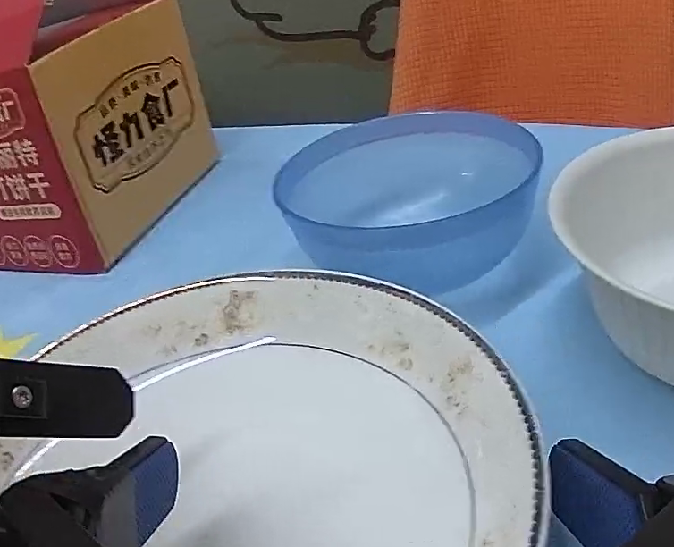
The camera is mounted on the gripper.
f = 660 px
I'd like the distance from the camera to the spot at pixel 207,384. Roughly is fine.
19 cm
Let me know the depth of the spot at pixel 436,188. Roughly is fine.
28 cm
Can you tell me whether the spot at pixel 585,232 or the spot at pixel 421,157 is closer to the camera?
the spot at pixel 585,232
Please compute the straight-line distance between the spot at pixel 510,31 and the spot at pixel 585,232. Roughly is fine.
58 cm
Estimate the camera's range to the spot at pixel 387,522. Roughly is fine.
14 cm
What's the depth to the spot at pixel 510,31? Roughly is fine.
71 cm
